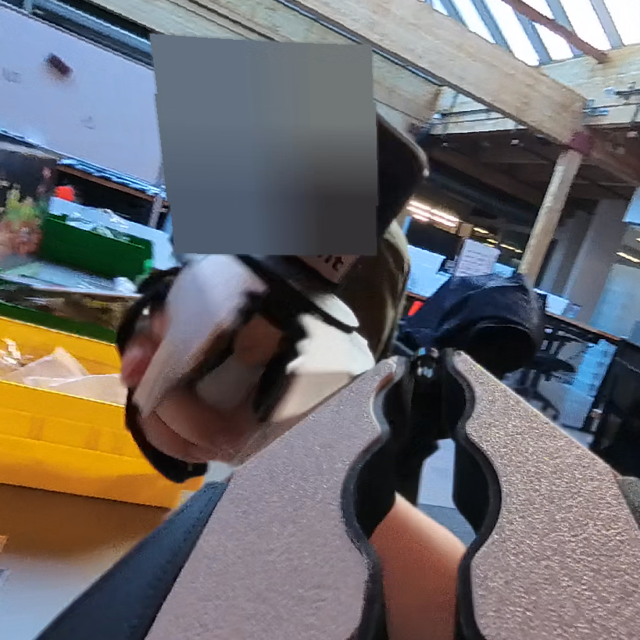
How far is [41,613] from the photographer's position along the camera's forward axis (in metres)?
0.46

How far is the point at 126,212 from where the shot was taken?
4.28 meters

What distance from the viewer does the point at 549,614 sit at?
66 millimetres

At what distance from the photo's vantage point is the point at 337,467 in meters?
0.10

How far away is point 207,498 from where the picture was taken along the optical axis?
94 mm

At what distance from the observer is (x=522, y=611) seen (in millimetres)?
67

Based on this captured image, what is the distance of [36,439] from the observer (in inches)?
24.31
